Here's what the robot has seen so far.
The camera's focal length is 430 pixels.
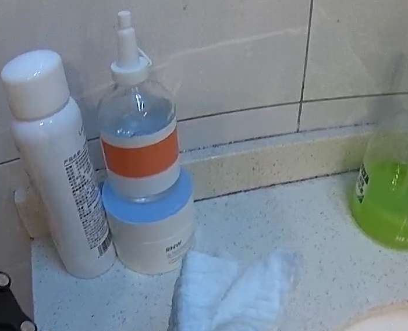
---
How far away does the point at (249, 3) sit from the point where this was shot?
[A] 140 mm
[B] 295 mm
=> B
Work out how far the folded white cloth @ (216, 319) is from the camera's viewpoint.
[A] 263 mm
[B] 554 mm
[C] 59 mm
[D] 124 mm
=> D
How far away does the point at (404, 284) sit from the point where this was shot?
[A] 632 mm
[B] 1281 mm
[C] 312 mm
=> C
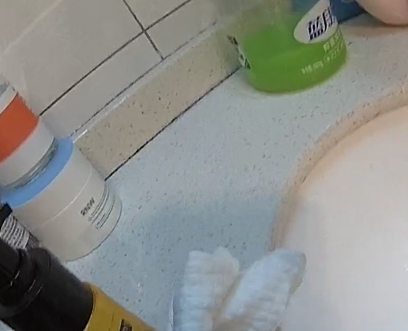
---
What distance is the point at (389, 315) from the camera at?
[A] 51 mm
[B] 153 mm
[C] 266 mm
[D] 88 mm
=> C
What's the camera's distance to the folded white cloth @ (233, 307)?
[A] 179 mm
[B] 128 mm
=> B
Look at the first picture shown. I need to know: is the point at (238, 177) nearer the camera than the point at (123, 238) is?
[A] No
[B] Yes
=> A
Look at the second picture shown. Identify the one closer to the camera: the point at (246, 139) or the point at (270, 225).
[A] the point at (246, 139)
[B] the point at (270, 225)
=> B
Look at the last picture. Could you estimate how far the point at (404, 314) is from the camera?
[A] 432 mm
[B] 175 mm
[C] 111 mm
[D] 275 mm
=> D
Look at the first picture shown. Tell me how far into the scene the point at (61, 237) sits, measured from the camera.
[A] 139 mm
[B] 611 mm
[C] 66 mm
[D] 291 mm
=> D
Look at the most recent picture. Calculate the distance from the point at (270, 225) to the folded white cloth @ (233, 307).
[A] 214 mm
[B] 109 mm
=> B
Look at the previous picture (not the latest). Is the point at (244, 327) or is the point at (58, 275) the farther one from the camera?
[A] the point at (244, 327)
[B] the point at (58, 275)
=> B
